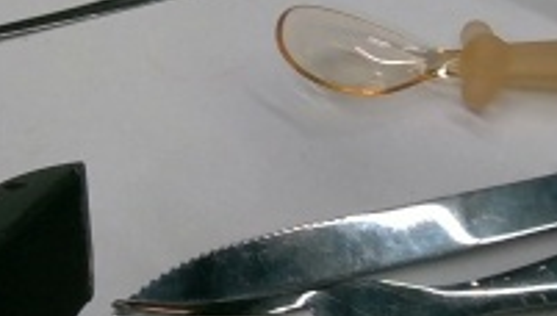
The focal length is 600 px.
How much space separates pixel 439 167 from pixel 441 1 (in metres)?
0.062

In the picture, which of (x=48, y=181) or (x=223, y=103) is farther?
(x=223, y=103)

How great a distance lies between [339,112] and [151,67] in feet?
0.195

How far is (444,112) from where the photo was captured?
157mm

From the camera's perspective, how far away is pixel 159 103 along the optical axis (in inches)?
6.76

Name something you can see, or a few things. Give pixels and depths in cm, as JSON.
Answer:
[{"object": "translucent amber plastic spoon", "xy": [552, 59], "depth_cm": 15.0}, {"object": "shiny steel knife", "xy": [494, 217], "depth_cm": 13.5}]

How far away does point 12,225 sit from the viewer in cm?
6.7

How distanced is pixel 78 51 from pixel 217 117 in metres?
0.056

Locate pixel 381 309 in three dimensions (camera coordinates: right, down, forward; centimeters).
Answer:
(2.2, 3.2, 12.6)

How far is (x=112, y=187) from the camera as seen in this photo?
6.19 inches

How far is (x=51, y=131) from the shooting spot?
0.171 m

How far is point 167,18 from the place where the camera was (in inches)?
7.60

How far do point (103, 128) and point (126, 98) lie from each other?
12 millimetres

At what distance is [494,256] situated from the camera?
0.433 feet

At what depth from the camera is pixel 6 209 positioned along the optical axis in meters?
0.071

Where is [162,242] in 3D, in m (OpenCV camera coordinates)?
(-0.027, 0.020, 0.145)

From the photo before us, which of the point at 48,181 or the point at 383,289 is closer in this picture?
the point at 48,181
